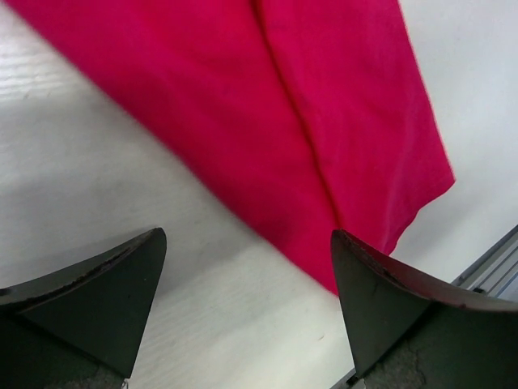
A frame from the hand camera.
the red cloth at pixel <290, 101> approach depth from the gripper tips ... 7.5 cm
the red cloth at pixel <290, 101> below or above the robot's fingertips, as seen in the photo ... above
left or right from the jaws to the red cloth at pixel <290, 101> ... right
